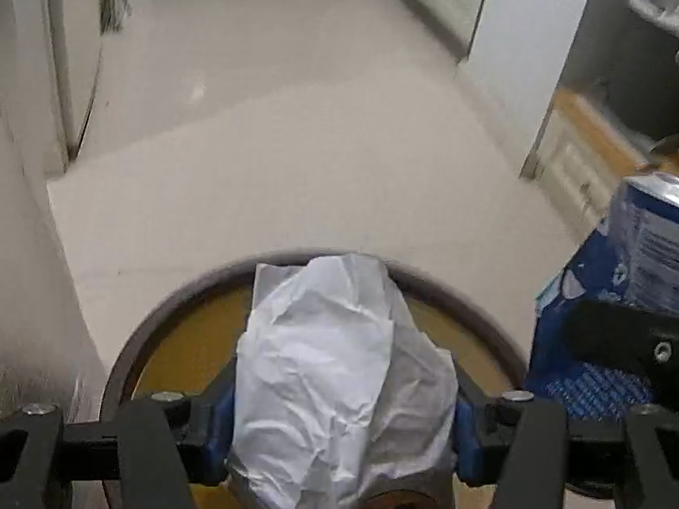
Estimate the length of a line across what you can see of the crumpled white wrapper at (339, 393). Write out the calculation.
True span ≈ 4.6 cm
Opposite edges: (235, 387), (458, 401)
Span in the image = √((458 − 235)² + (401 − 387)²) = 223 px
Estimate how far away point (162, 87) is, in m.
1.489
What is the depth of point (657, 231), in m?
0.155
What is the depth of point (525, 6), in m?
1.336
